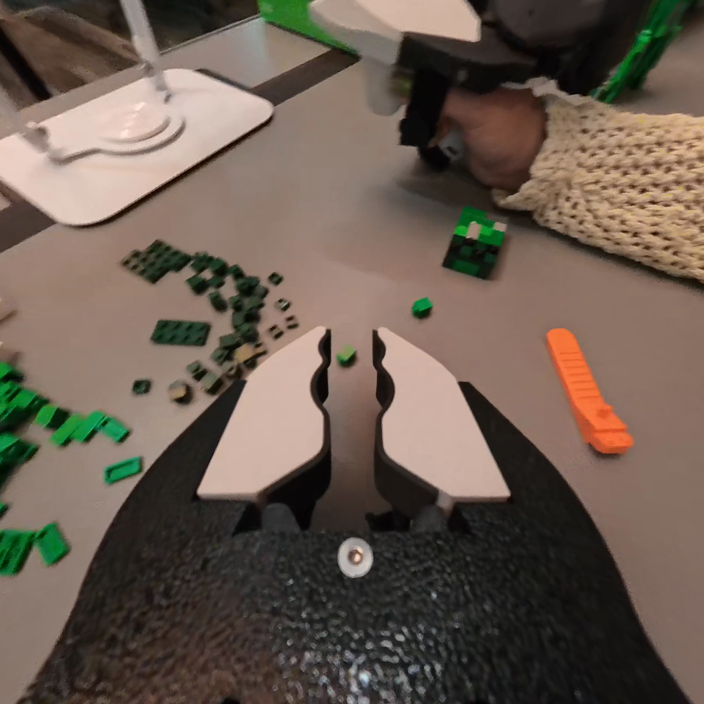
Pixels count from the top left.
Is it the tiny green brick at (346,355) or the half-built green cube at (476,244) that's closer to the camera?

The tiny green brick.

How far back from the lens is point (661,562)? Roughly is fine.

13 cm.

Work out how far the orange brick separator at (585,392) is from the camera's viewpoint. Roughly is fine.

16 cm.

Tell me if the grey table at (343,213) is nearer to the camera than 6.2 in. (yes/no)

No.

